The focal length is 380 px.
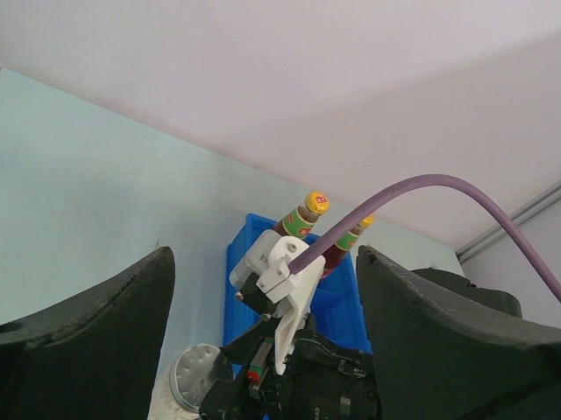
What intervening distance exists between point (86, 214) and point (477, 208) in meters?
0.878

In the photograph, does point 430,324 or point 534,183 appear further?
point 534,183

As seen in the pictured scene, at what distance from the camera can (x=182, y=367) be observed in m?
0.319

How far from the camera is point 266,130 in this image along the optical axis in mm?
750

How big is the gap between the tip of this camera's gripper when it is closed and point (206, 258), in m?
0.462

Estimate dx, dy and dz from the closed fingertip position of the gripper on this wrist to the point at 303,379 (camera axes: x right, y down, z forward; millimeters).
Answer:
(21, 90, 91)

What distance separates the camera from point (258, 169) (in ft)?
2.681

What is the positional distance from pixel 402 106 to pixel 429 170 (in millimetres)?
192

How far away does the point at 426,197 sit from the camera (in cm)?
91.2

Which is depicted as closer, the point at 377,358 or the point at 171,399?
the point at 377,358

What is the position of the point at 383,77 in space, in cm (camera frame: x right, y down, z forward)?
(18.6, -24.0, 68.4)

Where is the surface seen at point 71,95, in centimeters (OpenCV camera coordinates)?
(-37.5, -20.5, 66.1)

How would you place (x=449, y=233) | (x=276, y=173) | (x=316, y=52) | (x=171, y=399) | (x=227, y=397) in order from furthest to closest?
1. (x=449, y=233)
2. (x=276, y=173)
3. (x=316, y=52)
4. (x=171, y=399)
5. (x=227, y=397)

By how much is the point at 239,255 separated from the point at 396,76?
1.414 ft

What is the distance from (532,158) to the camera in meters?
0.843

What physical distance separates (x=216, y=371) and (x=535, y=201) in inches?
36.31

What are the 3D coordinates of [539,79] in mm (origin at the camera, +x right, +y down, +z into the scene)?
(479, -243, 706)

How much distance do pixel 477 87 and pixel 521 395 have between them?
77.5 centimetres

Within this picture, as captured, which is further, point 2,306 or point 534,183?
point 534,183

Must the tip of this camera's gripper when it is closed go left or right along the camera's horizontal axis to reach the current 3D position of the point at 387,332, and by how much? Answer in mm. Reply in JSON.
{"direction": "right", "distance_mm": 38}

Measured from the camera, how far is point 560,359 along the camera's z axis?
48 mm

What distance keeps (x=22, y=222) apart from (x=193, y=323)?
259 mm

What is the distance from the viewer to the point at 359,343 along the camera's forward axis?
21.50 inches

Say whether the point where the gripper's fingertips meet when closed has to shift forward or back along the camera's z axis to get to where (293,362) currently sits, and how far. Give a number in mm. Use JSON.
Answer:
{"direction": "forward", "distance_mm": 90}

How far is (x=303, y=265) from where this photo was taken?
0.207m

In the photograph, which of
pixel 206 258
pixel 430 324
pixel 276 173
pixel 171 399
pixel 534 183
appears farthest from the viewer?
pixel 534 183

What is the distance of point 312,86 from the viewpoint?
68.9 centimetres
